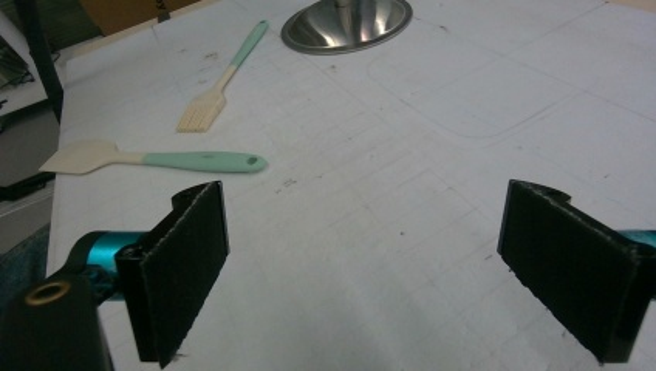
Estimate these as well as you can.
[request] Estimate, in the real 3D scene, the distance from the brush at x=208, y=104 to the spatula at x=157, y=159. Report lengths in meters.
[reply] Close to 0.074 m.
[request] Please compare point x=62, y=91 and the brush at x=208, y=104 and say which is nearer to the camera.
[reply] The brush at x=208, y=104 sits closer.
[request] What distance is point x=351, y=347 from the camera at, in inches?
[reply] Its depth is about 6.0 in.
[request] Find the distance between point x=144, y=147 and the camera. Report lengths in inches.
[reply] Somewhere near 11.2 in.
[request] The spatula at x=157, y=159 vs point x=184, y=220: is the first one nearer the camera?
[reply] no
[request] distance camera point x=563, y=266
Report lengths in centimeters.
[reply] Roughly 7.3 cm from the viewpoint.
